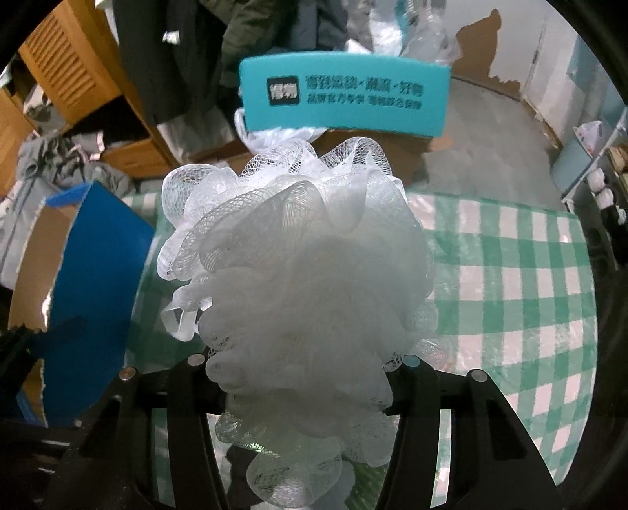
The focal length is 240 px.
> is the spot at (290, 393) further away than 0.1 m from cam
No.
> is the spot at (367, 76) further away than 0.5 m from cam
No.
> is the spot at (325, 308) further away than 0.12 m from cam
No.
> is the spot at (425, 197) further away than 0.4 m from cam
No.
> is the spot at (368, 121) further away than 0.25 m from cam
Yes.
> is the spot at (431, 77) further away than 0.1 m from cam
Yes.
